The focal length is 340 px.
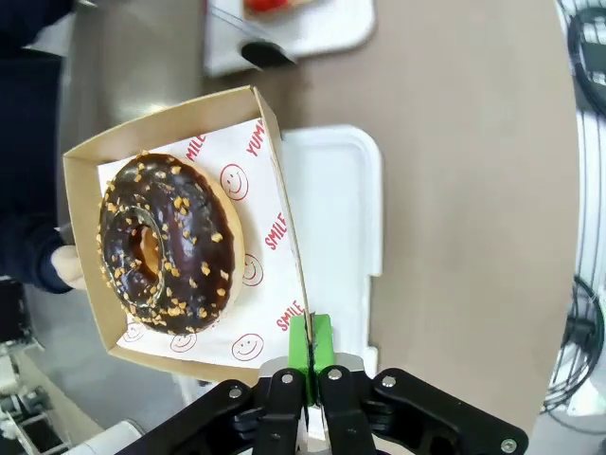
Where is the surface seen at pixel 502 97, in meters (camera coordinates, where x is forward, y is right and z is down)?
(0.338, 0.239, -0.161)

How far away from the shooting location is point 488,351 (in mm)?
382

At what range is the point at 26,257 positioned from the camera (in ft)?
1.285

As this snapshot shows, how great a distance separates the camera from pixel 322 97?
1.437ft

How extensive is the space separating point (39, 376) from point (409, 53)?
5.708 m

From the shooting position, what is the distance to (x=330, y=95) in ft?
1.419

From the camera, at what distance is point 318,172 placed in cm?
44.9

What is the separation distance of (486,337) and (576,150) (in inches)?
10.27

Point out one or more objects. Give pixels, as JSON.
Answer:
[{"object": "brown cardboard tray", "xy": [274, 162]}]

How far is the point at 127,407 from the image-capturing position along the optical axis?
2417 millimetres

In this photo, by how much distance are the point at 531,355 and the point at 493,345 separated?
2.30 inches

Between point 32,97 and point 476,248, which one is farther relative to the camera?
point 32,97

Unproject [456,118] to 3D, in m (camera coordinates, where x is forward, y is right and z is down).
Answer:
(0.368, 0.186, -0.136)

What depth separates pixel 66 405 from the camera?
3255 millimetres

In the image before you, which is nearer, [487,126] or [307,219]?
[487,126]

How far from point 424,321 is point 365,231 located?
0.142 metres

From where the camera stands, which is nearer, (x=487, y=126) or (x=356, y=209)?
(x=487, y=126)

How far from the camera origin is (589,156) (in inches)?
15.68
